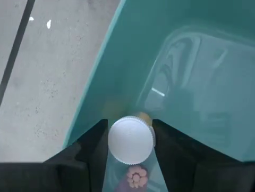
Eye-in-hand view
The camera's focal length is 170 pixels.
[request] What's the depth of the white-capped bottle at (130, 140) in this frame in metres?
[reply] Roughly 0.096m.
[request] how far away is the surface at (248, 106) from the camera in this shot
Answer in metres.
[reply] The surface at (248, 106) sits about 0.142m away.
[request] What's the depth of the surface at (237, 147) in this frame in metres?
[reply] It's 0.144m away.
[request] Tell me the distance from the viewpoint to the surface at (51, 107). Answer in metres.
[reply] I'd say 1.109m.
